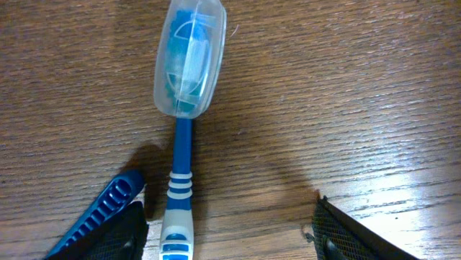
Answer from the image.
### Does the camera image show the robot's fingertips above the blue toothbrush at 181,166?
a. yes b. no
b.

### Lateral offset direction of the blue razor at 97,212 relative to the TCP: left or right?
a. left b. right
a.

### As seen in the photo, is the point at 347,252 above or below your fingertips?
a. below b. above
a.

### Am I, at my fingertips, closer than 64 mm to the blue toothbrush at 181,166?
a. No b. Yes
b.

